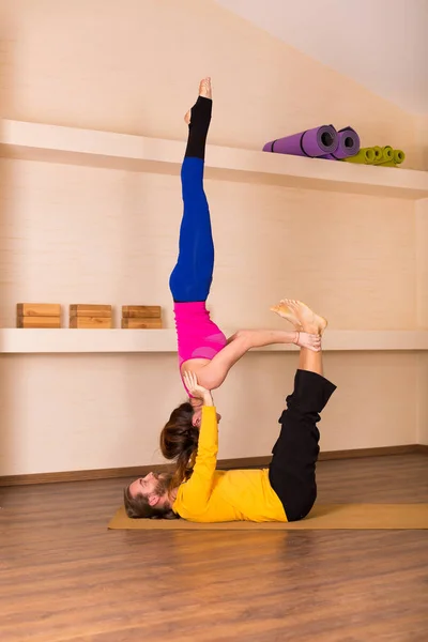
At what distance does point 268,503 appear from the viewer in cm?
358

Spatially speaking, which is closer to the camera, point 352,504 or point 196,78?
point 352,504

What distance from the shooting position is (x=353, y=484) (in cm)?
470

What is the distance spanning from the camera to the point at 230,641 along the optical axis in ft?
7.25

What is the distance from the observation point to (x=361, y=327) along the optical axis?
5.91 m

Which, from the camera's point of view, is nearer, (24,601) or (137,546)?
(24,601)

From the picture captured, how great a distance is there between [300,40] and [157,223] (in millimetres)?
1662

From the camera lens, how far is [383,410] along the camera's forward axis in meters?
6.04

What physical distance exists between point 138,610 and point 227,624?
29cm

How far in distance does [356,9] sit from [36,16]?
200cm

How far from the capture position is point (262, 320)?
550 cm

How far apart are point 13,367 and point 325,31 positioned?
118 inches

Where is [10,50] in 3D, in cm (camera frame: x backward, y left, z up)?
(-475, 120, 159)

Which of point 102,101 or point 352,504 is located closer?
point 352,504

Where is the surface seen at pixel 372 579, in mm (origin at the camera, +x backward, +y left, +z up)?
(-2791, -549, -894)

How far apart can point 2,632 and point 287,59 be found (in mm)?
4468

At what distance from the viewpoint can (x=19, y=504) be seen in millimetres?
4129

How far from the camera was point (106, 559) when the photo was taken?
3039 mm

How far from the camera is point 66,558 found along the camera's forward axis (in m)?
3.06

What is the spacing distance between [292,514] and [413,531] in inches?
20.7

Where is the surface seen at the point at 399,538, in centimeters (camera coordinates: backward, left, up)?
(-337, -78, -91)

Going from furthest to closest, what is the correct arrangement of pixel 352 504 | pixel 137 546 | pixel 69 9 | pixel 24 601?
pixel 69 9, pixel 352 504, pixel 137 546, pixel 24 601

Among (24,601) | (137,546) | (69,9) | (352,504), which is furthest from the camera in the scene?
(69,9)
